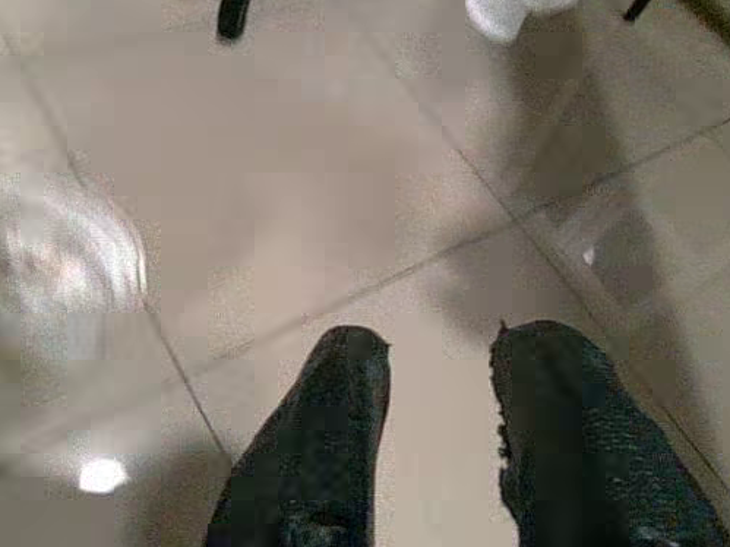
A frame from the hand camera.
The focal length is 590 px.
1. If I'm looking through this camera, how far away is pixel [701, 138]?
110.8 centimeters
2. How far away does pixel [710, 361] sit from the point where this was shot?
86.7 centimeters
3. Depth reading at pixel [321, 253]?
83.4 centimeters
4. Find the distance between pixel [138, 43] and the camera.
92.7 centimeters
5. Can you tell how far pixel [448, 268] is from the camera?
85.8 centimeters
